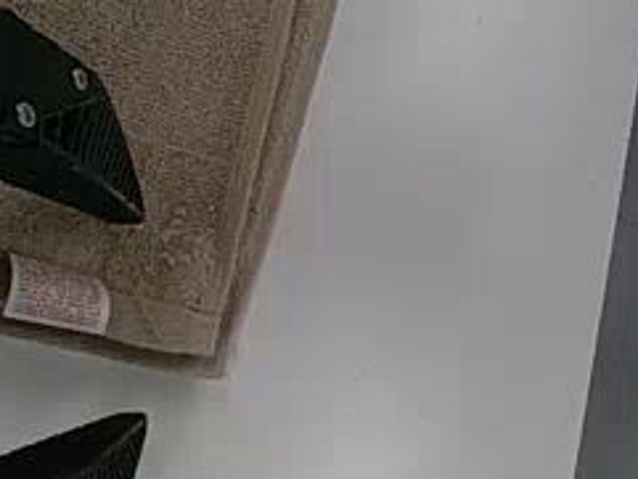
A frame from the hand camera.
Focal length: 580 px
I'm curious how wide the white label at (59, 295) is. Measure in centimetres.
1.7

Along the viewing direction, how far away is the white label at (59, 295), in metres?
0.163

